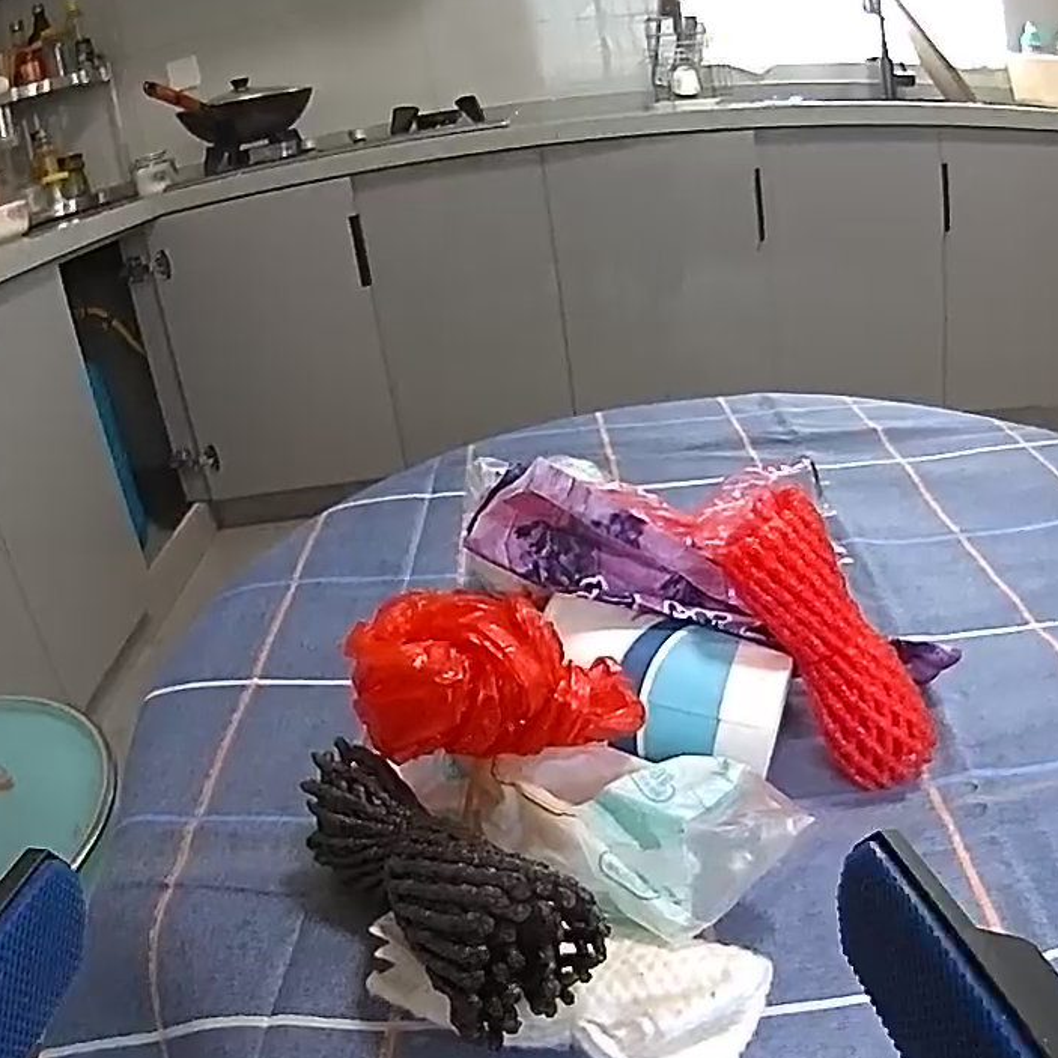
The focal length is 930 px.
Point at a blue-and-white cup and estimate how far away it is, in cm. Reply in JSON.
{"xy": [703, 697], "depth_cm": 29.7}
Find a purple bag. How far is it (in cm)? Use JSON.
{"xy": [586, 539], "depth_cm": 30.8}
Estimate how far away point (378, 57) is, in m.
2.076
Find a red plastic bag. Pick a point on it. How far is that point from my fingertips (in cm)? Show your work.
Where the fingertips would meet: pixel (457, 844), depth ≈ 12.9 cm
Red plastic bag: pixel (479, 677), depth ≈ 26.4 cm
Ahead = object depth - fingertip depth = 26.4 - 12.9 = 13.5 cm
Right of the fingertips ≈ 0.7 cm
Down from the fingertips ≈ -1.1 cm
Distance = √(ahead² + right² + down²) = √(13.5² + 0.7² + (-1.1)²) = 13.6 cm
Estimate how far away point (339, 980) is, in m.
0.260
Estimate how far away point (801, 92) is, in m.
2.019
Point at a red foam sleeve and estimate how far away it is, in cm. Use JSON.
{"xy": [825, 637], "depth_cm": 29.3}
